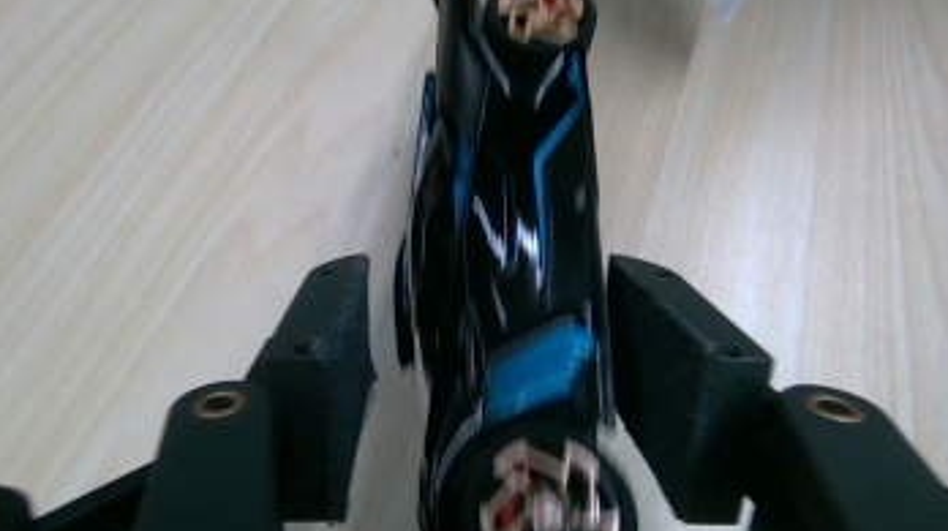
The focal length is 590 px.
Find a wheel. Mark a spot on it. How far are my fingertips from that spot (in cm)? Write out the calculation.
Where the fingertips would meet: pixel (486, 300), depth ≈ 11.4 cm
Wheel: pixel (543, 513), depth ≈ 6.9 cm
Ahead = object depth − fingertip depth = 6.9 − 11.4 = -4.5 cm
Right of the fingertips ≈ 0.3 cm
Down from the fingertips ≈ 2.2 cm
Total distance = √(ahead² + right² + down²) = √((-4.5)² + 0.3² + 2.2²) = 5.0 cm
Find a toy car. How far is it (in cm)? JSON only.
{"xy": [502, 309], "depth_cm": 8.3}
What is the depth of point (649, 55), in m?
0.191
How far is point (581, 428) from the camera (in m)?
0.076
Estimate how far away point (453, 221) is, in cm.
9.1
